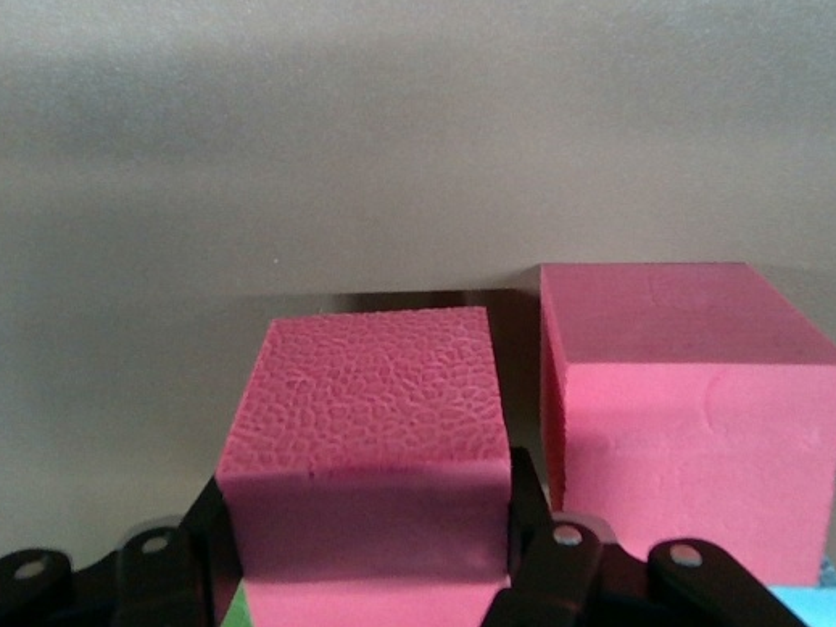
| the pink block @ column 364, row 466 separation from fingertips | 42mm |
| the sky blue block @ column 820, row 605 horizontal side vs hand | right |
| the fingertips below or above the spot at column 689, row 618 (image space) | above |
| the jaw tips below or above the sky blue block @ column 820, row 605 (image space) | above |
